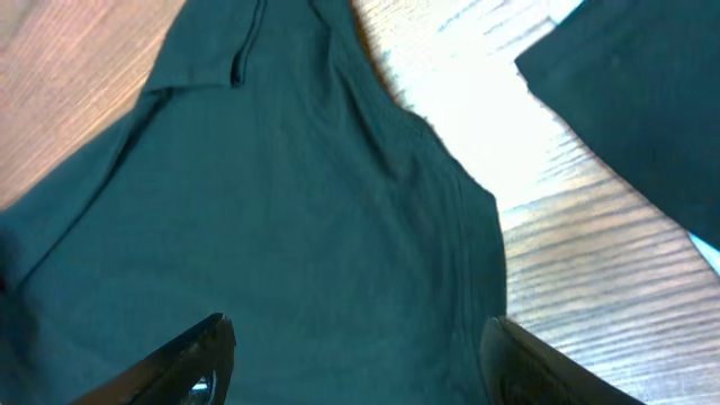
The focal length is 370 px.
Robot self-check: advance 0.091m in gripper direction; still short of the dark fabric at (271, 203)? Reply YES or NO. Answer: YES
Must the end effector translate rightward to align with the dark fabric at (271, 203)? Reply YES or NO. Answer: NO
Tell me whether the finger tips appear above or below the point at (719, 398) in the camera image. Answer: above
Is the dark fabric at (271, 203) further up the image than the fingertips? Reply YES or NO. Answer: YES
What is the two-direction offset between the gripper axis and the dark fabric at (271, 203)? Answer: 0.067m to the left, 0.047m down
